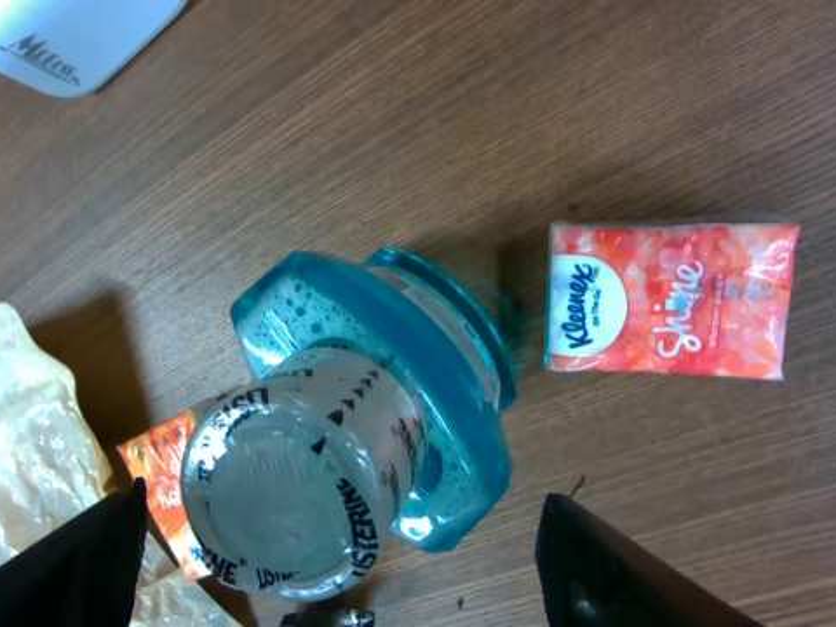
Does a forward translation of 0.3 m carry the gripper's fingertips past the point level with the white barcode scanner at <56, 44>?
Yes.
Name the horizontal side of the gripper, as seen in the picture, where the white barcode scanner at <56, 44> is.
left
